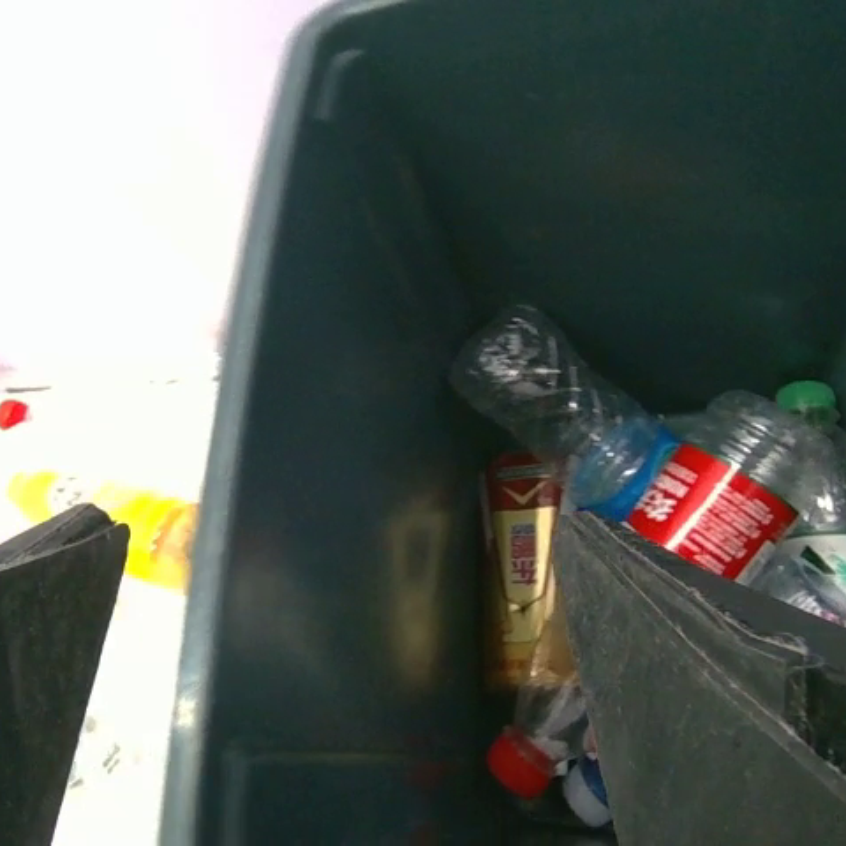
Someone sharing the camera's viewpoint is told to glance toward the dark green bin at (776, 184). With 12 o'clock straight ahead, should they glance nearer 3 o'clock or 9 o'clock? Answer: 3 o'clock
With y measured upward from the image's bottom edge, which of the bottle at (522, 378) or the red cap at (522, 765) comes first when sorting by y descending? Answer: the bottle
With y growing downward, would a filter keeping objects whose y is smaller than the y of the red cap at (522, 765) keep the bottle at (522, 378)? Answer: yes
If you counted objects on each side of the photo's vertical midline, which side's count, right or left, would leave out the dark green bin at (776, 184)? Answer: left
